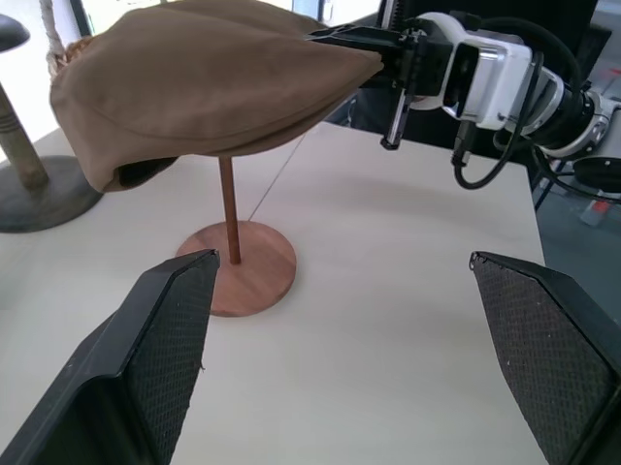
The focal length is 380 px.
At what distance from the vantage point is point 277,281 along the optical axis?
0.42 meters

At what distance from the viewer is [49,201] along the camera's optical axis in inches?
19.23

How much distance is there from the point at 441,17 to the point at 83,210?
1.513 ft

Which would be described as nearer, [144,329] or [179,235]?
[144,329]

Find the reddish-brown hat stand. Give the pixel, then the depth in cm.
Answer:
[234,254], 42.6 cm

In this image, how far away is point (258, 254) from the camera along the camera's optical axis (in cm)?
44.8

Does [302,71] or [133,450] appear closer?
[133,450]

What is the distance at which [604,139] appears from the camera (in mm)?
337

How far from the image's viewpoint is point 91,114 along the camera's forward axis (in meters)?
0.25

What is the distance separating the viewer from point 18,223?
0.46 m

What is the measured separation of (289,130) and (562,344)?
0.709ft

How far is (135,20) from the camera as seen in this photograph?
0.26m

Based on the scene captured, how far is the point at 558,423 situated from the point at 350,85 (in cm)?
23.1

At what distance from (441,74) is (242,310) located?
0.28 metres

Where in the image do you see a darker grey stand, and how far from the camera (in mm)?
(29, 185), 506 mm

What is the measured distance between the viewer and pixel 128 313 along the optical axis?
0.07m

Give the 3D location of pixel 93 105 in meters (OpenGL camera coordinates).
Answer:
(-0.143, 0.086, -0.249)

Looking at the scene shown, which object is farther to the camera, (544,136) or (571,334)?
(544,136)

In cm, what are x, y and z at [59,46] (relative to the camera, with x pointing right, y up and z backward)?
(-40.6, 30.7, -60.8)
